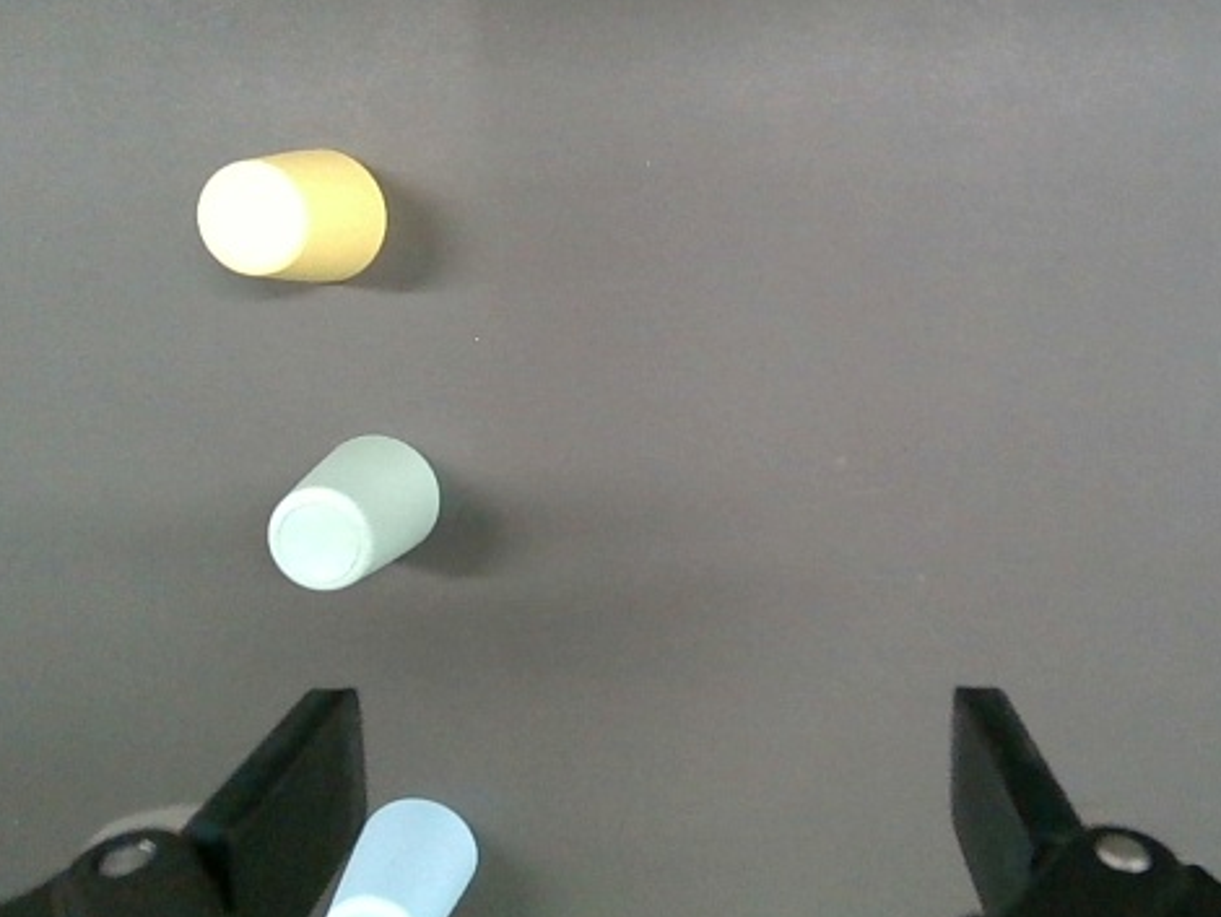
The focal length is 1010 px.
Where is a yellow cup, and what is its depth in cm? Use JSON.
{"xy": [284, 216], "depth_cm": 49.7}
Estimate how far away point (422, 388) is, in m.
0.593
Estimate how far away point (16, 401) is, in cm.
60.3
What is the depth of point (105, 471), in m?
0.608
